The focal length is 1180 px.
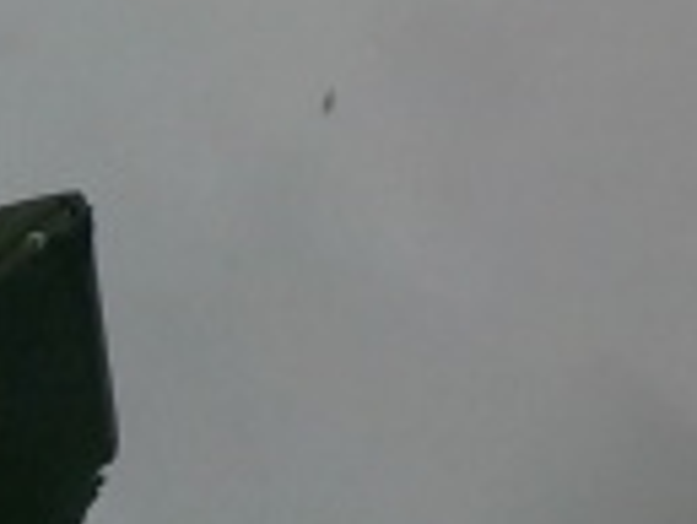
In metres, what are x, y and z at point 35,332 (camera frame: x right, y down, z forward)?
(-0.020, 0.004, 0.081)

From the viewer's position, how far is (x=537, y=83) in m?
0.171

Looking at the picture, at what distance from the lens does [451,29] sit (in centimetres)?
17.7

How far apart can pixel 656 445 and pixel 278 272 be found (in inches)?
2.16

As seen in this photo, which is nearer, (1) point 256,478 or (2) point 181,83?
(1) point 256,478

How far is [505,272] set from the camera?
6.21 inches

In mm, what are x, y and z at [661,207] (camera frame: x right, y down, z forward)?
(44, -7, 159)

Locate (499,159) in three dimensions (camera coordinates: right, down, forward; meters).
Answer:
(0.022, -0.015, 0.166)

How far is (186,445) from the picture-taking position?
0.503ft

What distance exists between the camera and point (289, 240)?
0.539ft

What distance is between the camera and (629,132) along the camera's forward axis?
0.165 m

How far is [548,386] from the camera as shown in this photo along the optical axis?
150mm

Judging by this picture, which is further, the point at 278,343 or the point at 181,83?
the point at 181,83

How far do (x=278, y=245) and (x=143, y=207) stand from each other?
20 mm

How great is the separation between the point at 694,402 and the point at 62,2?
0.368 ft

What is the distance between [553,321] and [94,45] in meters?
0.081

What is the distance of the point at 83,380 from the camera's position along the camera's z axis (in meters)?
0.086

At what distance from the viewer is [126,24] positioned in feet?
0.606

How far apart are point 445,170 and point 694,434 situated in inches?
1.98

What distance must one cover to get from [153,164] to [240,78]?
0.71 inches
